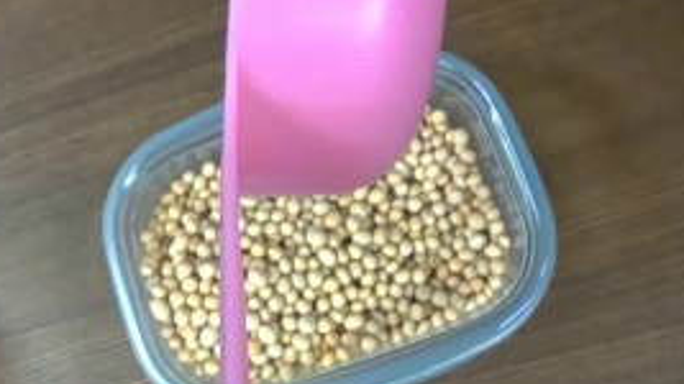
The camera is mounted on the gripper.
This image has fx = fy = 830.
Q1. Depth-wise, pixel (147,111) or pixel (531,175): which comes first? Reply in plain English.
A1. Pixel (531,175) is closest.

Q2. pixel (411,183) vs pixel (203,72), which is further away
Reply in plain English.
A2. Pixel (203,72) lies farther out.

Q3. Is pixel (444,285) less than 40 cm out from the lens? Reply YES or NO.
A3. YES

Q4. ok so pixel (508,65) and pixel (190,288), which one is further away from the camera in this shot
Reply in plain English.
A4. Pixel (508,65), I'd say.

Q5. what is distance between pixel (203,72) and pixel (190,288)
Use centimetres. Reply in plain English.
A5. Around 12.7 cm, point to point.

